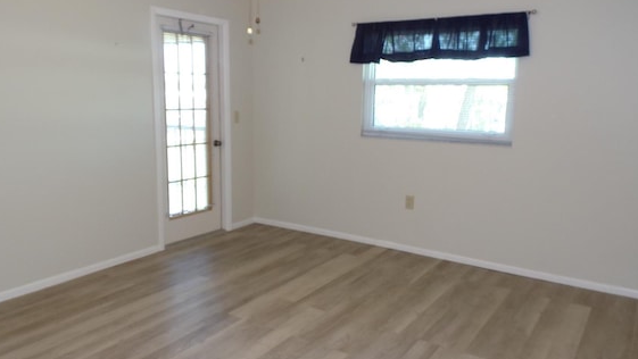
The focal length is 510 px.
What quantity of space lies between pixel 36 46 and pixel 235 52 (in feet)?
6.44

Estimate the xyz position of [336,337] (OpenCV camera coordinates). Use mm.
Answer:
(98, 913, 2953)

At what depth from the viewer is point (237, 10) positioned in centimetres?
491

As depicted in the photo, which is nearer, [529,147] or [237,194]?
[529,147]

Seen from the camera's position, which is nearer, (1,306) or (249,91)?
(1,306)

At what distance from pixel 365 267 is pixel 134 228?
1.92 m

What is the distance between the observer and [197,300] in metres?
3.43

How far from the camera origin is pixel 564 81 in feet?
12.0

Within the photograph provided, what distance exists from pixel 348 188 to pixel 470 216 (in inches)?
46.0

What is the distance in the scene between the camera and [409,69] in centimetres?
435

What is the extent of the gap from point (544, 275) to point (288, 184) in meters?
2.50

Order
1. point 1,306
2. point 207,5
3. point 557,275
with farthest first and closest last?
point 207,5 > point 557,275 > point 1,306

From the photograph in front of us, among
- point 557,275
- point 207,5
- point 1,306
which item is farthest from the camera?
point 207,5

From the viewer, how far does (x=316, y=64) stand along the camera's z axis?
4.80 metres

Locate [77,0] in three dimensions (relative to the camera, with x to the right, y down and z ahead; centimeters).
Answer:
(-169, -126, 355)

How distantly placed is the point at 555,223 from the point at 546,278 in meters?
0.44

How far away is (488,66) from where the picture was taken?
398cm

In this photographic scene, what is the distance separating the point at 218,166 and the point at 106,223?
1338mm

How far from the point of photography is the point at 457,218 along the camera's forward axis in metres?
4.26

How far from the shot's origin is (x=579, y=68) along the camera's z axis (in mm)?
3593

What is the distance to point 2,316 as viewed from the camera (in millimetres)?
3125

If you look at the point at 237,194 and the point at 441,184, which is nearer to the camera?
the point at 441,184

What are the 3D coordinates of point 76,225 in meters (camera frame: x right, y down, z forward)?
(-1.78, 0.34, 3.74)
